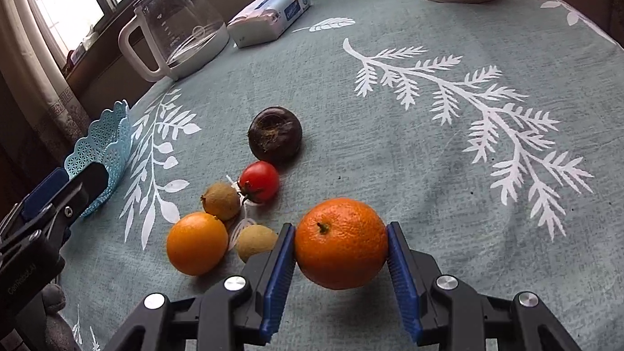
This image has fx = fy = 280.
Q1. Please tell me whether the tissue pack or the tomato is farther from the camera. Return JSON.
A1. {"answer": "tissue pack"}

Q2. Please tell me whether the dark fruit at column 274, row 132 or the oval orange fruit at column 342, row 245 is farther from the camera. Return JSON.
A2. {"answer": "dark fruit"}

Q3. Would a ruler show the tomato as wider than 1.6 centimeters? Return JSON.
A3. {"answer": true}

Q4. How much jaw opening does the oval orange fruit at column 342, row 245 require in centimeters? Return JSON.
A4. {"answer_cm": 3.7}

